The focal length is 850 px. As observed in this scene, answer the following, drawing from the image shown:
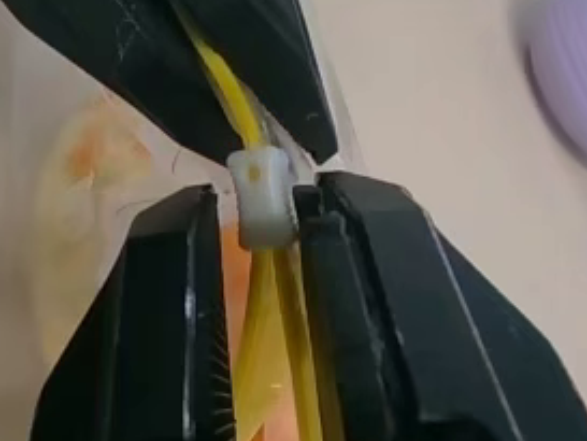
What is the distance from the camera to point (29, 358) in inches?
6.49

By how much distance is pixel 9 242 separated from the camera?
0.170m

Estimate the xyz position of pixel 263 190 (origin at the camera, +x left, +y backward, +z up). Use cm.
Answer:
(0.3, -8.9, 0.3)

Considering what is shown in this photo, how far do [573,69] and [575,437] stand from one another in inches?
14.94

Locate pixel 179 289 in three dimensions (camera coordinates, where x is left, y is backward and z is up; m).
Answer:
(0.010, -0.073, -0.006)

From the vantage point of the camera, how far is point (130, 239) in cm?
8.1

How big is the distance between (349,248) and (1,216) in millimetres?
113

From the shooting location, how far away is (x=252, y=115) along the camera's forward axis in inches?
3.96

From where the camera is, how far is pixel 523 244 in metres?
0.354

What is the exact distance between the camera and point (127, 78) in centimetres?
10.1

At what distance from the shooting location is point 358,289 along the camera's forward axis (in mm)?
72

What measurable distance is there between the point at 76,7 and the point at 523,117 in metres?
0.337

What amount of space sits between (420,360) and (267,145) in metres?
0.043

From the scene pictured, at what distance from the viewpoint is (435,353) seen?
66 millimetres

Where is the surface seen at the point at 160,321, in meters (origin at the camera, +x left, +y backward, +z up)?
(0.011, -0.070, -0.008)

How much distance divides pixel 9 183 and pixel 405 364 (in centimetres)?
12.9

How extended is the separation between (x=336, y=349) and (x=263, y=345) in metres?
0.027

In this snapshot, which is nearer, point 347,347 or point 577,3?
point 347,347

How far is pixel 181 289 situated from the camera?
7.3cm
